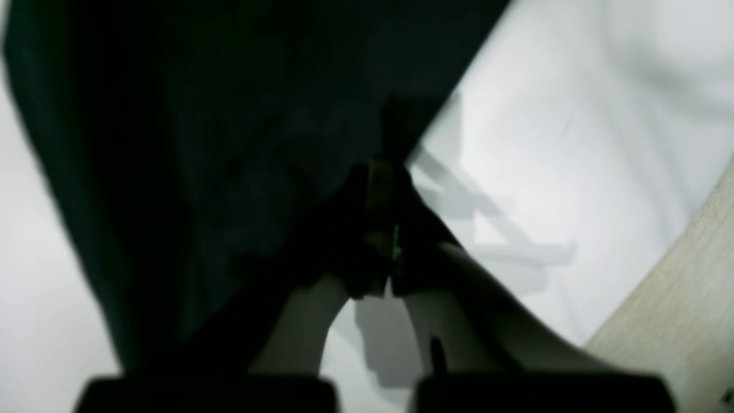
Prompt: How far do you reckon point (x=315, y=174) is from the t-shirt located at (x=200, y=143)? Tell me briefly.
Response: It's about 0.060 m.

Prompt: If I'm looking through this camera, how far away is point (x=292, y=149)? Tell me briefly.
Response: Somewhere near 0.157 m.

Prompt: Could you estimate how far point (x=582, y=268) is from the camera? Tell me briefly.
Response: Its depth is about 0.170 m.

